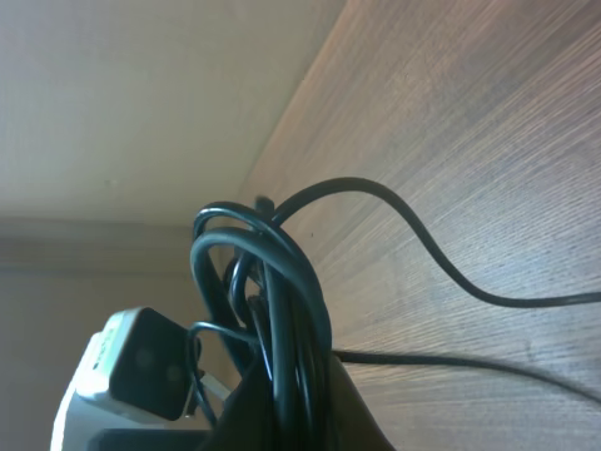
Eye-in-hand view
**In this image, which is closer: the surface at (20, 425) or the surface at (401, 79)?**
The surface at (401, 79)

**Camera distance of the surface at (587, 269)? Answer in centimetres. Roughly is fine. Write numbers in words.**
Twenty centimetres

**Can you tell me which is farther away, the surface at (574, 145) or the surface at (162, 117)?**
The surface at (162, 117)

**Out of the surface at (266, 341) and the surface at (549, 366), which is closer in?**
The surface at (266, 341)

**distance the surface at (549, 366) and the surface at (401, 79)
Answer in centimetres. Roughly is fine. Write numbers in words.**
Twenty-four centimetres

